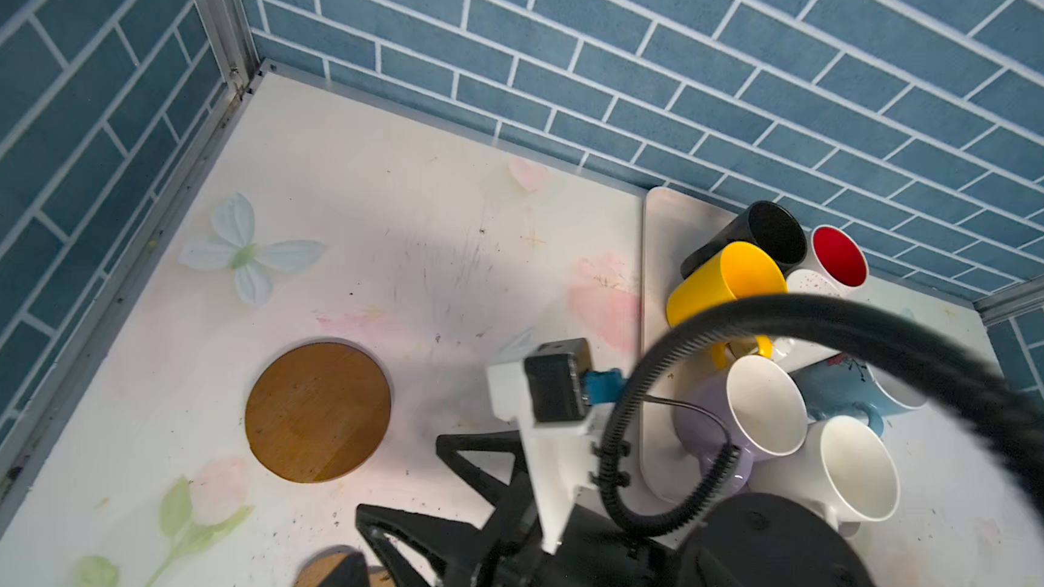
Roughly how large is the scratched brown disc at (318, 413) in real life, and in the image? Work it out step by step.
Real size ≈ 11.1 cm
Edges: (302, 346), (334, 477)
Size in the image = √((334 - 302)² + (477 - 346)²) = 135 px
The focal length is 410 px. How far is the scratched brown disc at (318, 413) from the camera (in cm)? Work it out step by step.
Distance from the camera = focal length × real size / size in the image = 410 × 11.1 / 135 = 33.7 cm
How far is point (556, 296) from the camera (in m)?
0.46
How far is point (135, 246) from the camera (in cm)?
39.4
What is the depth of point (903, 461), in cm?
51.4
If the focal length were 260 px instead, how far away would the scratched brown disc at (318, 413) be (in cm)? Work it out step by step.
Distance from the camera = focal length × real size / size in the image = 260 × 11.1 / 135 = 21.4 cm
